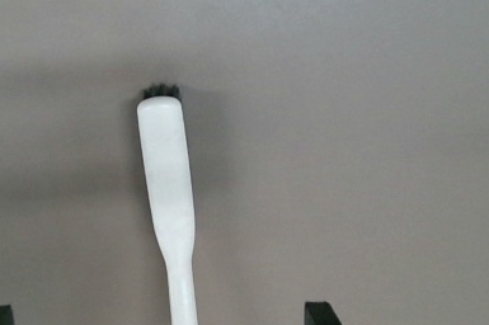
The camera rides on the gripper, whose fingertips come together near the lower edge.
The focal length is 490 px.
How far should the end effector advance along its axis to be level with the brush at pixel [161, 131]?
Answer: 26.5 cm
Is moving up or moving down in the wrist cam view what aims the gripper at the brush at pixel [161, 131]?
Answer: up
